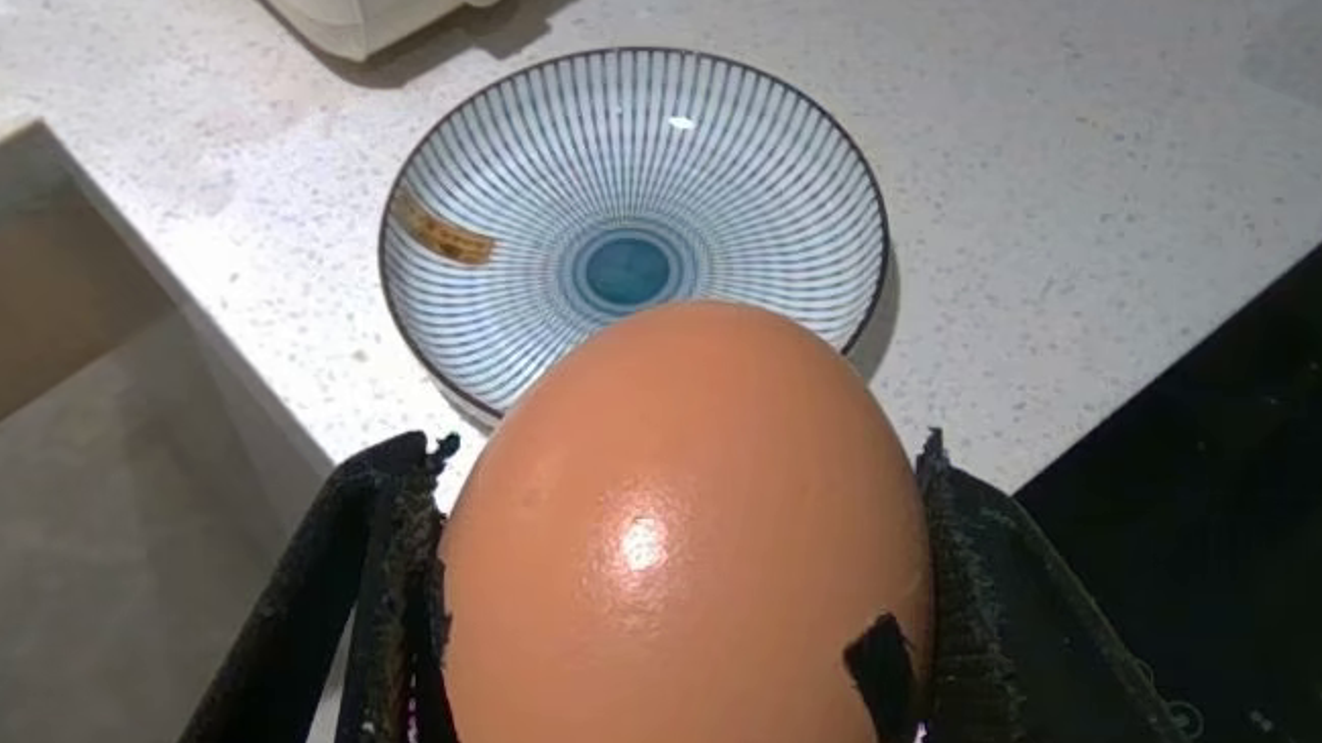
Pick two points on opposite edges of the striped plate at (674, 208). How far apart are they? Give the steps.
True span: about 17.9 cm
Edges: (382, 266), (868, 171)
Apparent span = sqrt((868 - 382)^2 + (266 - 171)^2) = 495 px
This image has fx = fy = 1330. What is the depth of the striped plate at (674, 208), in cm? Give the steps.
Distance = focal length * true span / apparent span = 1330 * 17.9 / 495 = 48.1 cm
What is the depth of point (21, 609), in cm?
140.9
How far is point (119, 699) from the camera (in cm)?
135.4
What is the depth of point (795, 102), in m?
0.494
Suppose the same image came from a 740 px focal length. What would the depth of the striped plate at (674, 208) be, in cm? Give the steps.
Distance = focal length * true span / apparent span = 740 * 17.9 / 495 = 26.8 cm
